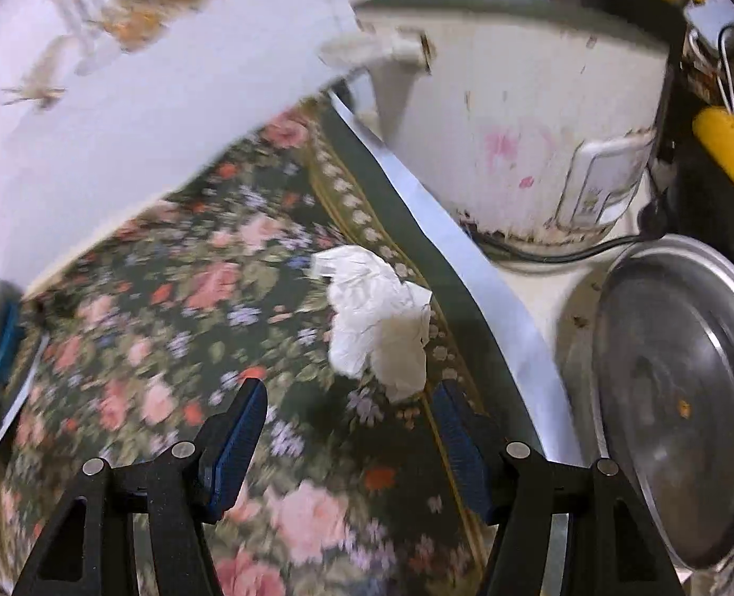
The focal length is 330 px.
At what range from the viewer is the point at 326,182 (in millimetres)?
269

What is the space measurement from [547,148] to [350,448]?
21.4cm

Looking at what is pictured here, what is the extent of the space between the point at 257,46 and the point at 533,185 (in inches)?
11.70

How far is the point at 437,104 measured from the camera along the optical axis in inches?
6.19

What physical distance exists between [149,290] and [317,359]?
0.233 metres

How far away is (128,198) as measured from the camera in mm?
325

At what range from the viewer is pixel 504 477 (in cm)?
6.6

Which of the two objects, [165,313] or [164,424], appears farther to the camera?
[165,313]

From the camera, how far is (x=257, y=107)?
0.996 ft

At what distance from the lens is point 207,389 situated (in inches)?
9.09

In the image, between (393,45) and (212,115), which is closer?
(393,45)

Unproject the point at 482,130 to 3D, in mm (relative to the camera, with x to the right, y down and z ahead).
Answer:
(65, -92, 153)

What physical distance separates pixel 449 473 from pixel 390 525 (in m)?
0.048

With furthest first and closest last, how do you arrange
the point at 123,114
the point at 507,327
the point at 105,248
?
1. the point at 105,248
2. the point at 123,114
3. the point at 507,327

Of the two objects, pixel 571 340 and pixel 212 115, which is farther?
pixel 212 115

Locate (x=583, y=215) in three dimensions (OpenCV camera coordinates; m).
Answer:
(0.143, -0.054, 0.174)

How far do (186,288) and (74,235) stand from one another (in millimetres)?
254

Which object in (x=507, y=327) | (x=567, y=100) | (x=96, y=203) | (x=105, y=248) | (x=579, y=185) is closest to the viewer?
(x=567, y=100)

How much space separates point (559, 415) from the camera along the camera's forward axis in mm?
164

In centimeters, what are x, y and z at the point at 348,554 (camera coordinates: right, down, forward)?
(-0.9, 15.6, 15.2)

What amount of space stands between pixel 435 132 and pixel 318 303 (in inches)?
6.13

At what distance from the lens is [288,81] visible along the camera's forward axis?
291mm

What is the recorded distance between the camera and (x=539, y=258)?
0.199 m
